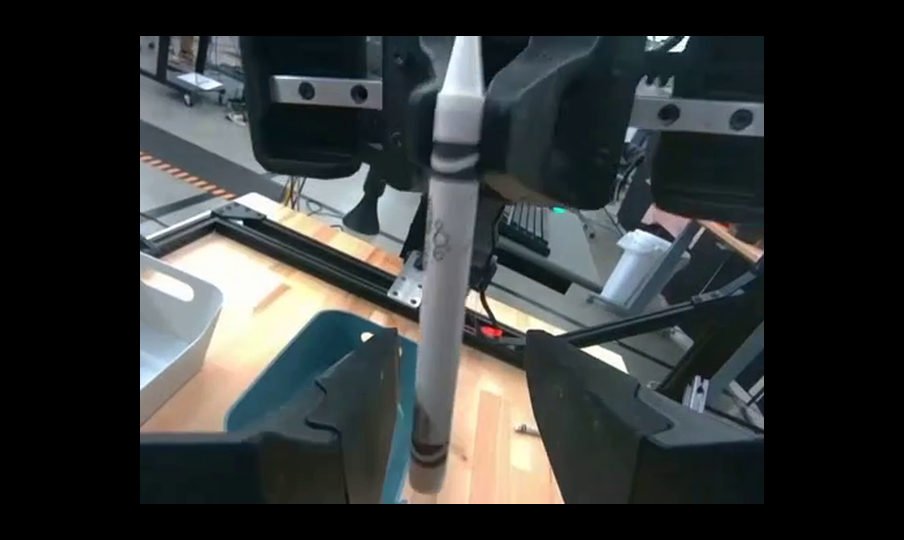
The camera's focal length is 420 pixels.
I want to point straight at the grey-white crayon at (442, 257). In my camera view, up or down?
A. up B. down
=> A
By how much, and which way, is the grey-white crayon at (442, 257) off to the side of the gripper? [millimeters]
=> 7 millimetres to the left
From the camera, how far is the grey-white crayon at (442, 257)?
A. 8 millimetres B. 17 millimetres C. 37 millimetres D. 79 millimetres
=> D
